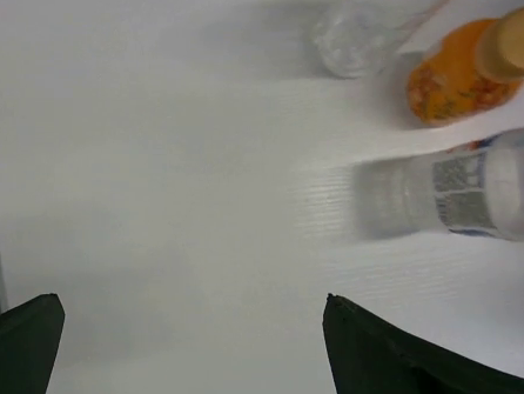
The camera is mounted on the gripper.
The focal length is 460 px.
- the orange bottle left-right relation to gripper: right
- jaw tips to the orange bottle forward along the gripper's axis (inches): 8
